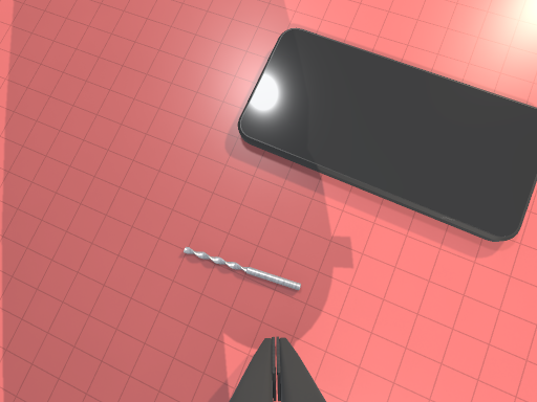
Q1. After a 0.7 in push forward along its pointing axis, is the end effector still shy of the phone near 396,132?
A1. Yes

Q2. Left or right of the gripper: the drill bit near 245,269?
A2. left

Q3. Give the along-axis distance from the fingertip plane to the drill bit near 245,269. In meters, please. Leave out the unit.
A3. 0.018

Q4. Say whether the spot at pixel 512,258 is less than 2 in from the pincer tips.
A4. No

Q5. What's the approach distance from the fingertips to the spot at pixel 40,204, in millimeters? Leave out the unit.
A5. 45

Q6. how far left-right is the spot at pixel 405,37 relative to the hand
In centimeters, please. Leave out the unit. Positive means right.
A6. +7.2

